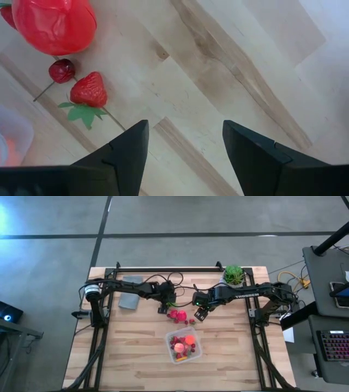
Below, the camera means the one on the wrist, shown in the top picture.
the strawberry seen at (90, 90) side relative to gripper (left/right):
left
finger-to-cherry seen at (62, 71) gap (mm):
130
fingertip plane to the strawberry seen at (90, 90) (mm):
51
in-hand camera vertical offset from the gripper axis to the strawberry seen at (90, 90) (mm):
up: 7
